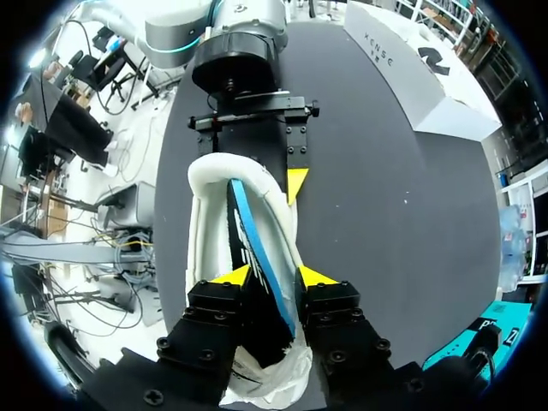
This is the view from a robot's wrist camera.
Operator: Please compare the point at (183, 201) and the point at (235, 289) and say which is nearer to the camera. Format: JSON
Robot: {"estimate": "point at (235, 289)"}
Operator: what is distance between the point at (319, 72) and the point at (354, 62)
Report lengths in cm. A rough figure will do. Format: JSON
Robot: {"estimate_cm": 10}
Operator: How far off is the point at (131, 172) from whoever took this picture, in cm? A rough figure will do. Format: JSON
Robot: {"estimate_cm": 114}
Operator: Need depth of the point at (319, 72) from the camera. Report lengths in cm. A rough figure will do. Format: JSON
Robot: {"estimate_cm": 25}
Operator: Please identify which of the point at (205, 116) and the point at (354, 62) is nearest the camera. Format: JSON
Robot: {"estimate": "point at (205, 116)"}
